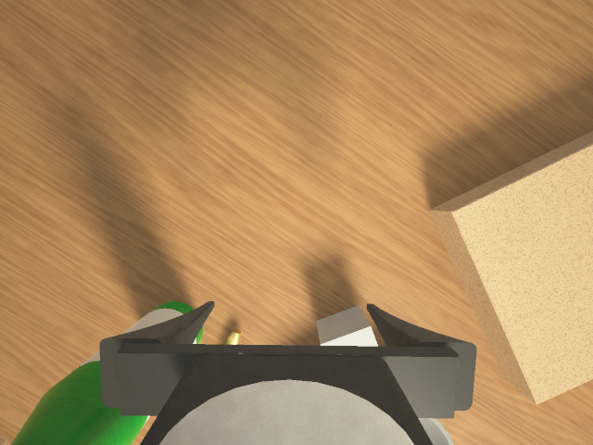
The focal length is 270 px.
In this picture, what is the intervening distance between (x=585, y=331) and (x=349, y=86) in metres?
0.246

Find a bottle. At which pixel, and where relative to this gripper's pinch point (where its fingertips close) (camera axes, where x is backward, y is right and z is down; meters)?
(82, 404), offset (0.049, -0.088, 0.028)

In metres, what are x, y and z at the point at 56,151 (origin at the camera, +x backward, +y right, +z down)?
(-0.212, -0.187, -0.055)

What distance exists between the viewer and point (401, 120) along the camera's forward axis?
8.38 inches

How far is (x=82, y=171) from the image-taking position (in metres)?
0.214

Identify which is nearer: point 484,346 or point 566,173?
point 566,173

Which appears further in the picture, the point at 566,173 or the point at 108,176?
the point at 108,176

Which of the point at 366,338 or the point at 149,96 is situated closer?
the point at 366,338

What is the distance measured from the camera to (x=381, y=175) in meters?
0.216

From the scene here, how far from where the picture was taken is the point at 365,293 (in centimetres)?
22.3

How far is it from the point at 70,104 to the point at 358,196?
234 millimetres

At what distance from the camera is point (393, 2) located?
0.206 meters

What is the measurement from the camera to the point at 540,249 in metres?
0.188

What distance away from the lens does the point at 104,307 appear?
8.74 inches

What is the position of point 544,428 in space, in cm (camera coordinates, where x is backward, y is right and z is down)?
(-23.4, 21.3, 17.7)

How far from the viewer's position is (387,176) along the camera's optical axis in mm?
216

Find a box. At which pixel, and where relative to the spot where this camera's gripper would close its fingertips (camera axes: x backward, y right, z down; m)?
(531, 267), offset (-0.024, 0.167, -0.019)

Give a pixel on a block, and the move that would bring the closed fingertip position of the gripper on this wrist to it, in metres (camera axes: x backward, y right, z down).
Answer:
(346, 329), offset (-0.029, 0.039, 0.026)

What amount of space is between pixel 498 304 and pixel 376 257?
0.288ft
